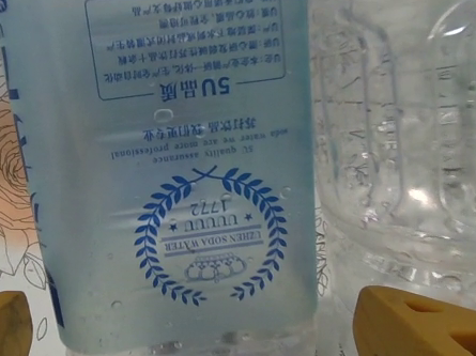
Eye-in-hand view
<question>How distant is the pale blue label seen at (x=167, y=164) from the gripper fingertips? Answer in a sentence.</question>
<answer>The gap between the jaw tips and the pale blue label seen at (x=167, y=164) is about 0.038 m.</answer>
